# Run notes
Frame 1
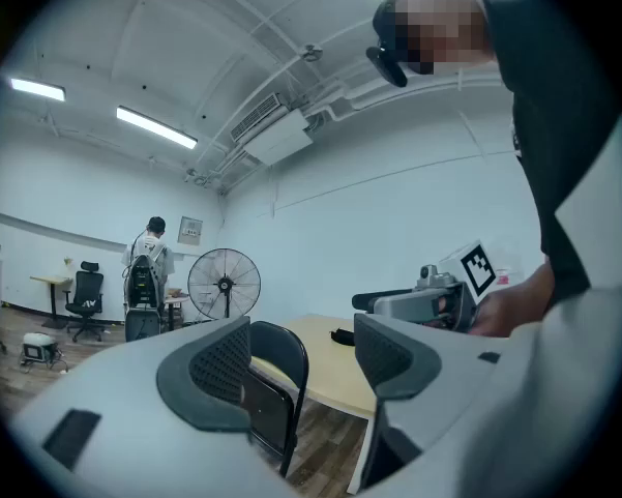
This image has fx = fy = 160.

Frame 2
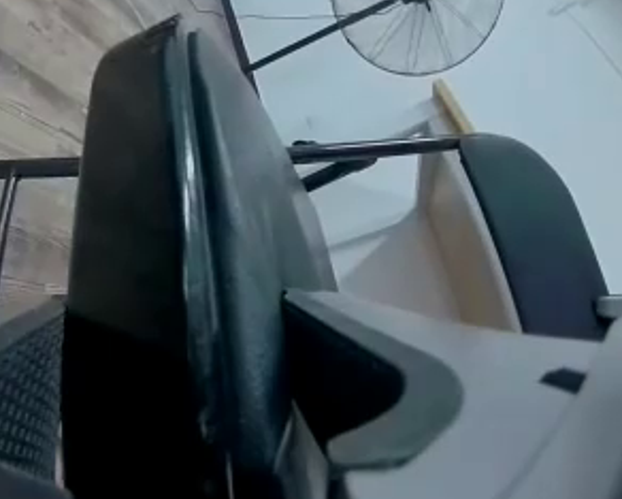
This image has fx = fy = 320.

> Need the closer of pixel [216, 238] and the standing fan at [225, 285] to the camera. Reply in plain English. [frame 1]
That would be the standing fan at [225, 285].
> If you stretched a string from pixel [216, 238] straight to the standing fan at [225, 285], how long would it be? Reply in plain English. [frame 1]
Around 2.32 metres, point to point.
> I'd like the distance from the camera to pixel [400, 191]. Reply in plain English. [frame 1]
Approximately 1.40 metres.
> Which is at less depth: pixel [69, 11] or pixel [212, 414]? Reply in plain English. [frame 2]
It looks like pixel [212, 414] is nearer.
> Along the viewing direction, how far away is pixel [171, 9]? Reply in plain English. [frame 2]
I'd say 1.14 metres.
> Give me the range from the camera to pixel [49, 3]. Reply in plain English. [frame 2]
Estimated at 0.43 metres.
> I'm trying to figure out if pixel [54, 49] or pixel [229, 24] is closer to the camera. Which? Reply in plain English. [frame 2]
Pixel [54, 49] sits closer.
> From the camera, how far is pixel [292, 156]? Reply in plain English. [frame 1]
Depth: 2.38 metres.
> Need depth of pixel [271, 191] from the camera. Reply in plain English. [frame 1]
2.47 metres from the camera.
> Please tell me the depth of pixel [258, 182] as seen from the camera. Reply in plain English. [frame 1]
Roughly 2.80 metres.
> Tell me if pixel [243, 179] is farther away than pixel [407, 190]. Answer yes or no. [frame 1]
Yes.
